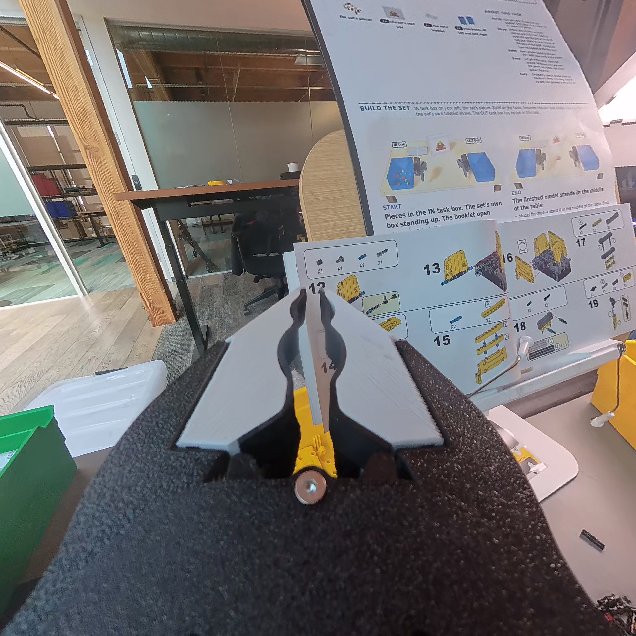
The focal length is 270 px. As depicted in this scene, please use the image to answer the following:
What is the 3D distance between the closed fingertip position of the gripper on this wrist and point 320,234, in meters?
0.061

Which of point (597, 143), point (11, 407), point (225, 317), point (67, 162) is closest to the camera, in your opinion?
point (597, 143)

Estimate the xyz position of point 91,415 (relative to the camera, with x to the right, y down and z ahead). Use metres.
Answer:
(-0.698, 0.300, 0.822)

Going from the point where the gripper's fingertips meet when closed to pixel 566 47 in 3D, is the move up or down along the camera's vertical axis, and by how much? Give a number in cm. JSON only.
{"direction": "up", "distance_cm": 26.9}

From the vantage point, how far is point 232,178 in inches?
124.49

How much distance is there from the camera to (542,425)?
0.371 meters

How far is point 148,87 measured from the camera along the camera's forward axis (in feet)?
8.827

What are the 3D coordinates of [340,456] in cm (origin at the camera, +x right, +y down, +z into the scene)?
(2.4, 14.9, 28.6)

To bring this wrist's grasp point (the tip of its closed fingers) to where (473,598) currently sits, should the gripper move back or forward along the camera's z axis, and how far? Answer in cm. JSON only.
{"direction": "back", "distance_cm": 11.3}

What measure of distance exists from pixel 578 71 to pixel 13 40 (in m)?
4.323

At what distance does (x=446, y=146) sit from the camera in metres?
0.220

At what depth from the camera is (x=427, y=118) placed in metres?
0.218

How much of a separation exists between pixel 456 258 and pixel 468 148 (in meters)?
0.107

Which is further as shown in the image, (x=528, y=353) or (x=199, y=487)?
(x=528, y=353)

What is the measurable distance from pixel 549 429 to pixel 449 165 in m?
0.375

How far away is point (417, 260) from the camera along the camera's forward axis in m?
0.192

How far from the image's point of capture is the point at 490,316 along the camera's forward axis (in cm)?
20.1

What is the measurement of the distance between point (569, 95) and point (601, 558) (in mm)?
442

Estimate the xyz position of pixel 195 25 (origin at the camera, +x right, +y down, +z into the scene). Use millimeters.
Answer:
(-1152, -2762, 2518)

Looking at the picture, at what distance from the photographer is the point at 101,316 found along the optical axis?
254.8 centimetres

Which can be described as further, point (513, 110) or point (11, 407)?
point (11, 407)

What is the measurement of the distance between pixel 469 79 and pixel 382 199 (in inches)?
6.01

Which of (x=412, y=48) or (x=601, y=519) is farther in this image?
(x=601, y=519)

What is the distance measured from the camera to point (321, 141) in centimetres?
19.4

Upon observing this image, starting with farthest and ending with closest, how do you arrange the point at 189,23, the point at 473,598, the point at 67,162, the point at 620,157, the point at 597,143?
the point at 67,162 → the point at 189,23 → the point at 620,157 → the point at 597,143 → the point at 473,598

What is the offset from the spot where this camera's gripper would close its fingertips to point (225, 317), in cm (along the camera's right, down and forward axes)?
(-81.1, 1.3, 219.2)

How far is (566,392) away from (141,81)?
3964 mm
